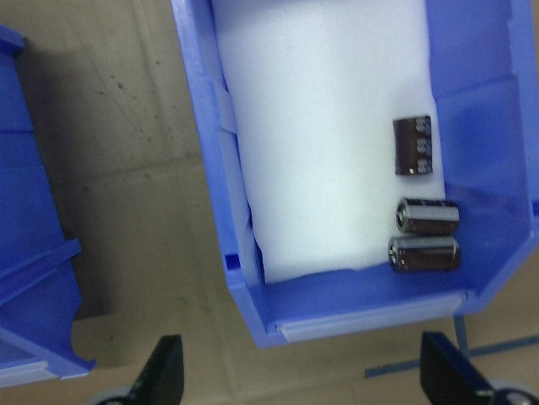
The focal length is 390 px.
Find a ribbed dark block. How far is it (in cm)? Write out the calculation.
Pixel: (413, 146)
Edge pixels: (412, 118), (414, 175)
Size in pixels = √((414 − 412)² + (175 − 118)²) = 57 px
Physical size ≈ 4.6 cm
Depth = focal length × physical size ÷ size in pixels = 390 × 4.6 ÷ 57 = 31.5 cm
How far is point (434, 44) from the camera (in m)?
0.319
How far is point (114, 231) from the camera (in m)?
0.375
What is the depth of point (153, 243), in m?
0.377
